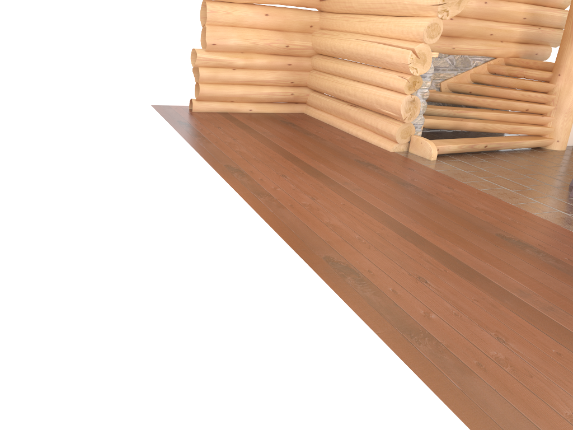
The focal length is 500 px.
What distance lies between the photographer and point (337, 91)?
29.7 ft

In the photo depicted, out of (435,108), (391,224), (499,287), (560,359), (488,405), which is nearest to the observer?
(488,405)

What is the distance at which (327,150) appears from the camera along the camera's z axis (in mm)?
7477

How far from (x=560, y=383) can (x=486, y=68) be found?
7999 mm

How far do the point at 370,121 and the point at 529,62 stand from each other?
3506 mm

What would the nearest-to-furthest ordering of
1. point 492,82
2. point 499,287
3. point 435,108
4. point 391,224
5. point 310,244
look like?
point 499,287
point 310,244
point 391,224
point 435,108
point 492,82

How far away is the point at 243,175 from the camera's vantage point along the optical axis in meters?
5.97

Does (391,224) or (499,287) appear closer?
(499,287)

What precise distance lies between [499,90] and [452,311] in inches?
268

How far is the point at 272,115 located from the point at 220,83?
1.17 meters

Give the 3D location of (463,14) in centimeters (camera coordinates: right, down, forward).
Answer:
(313, -354, 877)

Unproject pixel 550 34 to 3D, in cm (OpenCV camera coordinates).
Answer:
(518, -353, 973)

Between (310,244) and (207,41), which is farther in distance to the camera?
(207,41)

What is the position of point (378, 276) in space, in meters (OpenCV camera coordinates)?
(0.72, 0.48, 3.86)

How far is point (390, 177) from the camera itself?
6.41 m

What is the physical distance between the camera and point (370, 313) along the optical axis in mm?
3359

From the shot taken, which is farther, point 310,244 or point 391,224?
point 391,224

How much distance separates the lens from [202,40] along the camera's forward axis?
929 cm

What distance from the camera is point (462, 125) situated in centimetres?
824

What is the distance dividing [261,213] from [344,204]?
980 millimetres

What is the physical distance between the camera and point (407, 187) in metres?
6.09

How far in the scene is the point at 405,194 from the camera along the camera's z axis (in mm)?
5815

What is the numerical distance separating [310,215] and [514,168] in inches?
160
